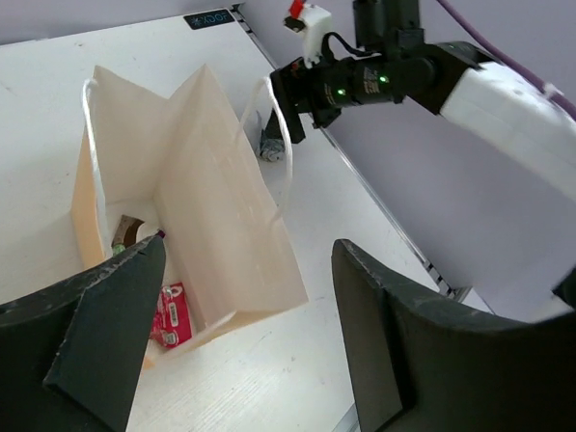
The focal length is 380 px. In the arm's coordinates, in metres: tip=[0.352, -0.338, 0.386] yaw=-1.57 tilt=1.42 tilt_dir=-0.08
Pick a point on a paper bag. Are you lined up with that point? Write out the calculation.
Paper bag: at (169, 162)
Going straight down, the gripper lands at: (116, 358)
Gap right in the picture ≈ 0.005 m
Gap up in the picture ≈ 0.193 m
Picture right, in the arm's axes = (cos(yaw), sin(yaw)) = (cos(-1.57), sin(-1.57)) = (0.001, -1.000)
Picture up, in the arm's axes = (-sin(yaw), cos(yaw)) = (1.000, 0.001)
Move = gap right × picture right + gap up × picture up = 0.005 × (0.001, -1.000) + 0.193 × (1.000, 0.001) = (0.193, -0.005) m
Goal = tip + move = (0.352, -0.338) + (0.193, -0.005) = (0.545, -0.343) m
Distance to move = √(0.193² + (-0.005)²) = 0.193 m
Lined up (within 0.02 m)? 0.193 ≥ 0.02, so no
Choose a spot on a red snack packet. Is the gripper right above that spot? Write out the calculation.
Red snack packet: at (172, 330)
Going straight down, the gripper lands at: (116, 358)
Gap right in the picture ≈ 0.056 m
Gap up in the picture ≈ 0.033 m
Picture right, in the arm's axes = (cos(yaw), sin(yaw)) = (cos(-1.57), sin(-1.57)) = (0.001, -1.000)
Picture up, in the arm's axes = (-sin(yaw), cos(yaw)) = (1.000, 0.001)
Move = gap right × picture right + gap up × picture up = 0.056 × (0.001, -1.000) + 0.033 × (1.000, 0.001) = (0.033, -0.056) m
Goal = tip + move = (0.352, -0.338) + (0.033, -0.056) = (0.385, -0.394) m
Distance to move = √(0.033² + (-0.056)²) = 0.065 m
Lined up (within 0.02 m)? 0.065 ≥ 0.02, so no
